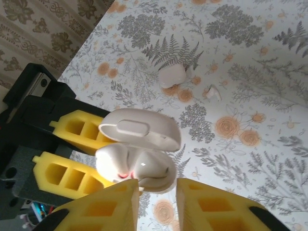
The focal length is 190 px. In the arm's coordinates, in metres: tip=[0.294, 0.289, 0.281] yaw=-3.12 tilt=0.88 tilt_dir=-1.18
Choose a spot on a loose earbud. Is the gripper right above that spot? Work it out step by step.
Loose earbud: at (212, 92)
Where the gripper would land: (157, 186)
Gap right in the image ~ 0.012 m
Gap up in the image ~ 0.170 m
Image right, in the arm's axes = (cos(yaw), sin(yaw)) = (cos(-3.12), sin(-3.12)) = (-1.000, -0.022)
Image up, in the arm's axes = (-sin(yaw), cos(yaw)) = (0.022, -1.000)
Move = gap right * image right + gap up * image up = 0.012 * (-1.000, -0.022) + 0.170 * (0.022, -1.000) = (-0.008, -0.170) m
Target = tip + move = (0.294, 0.289) + (-0.008, -0.170) = (0.286, 0.119) m
Length of the move = sqrt((-0.008)**2 + (-0.170)**2) = 0.170 m
Lined up (within 0.02 m)? 0.170 >= 0.02, so no
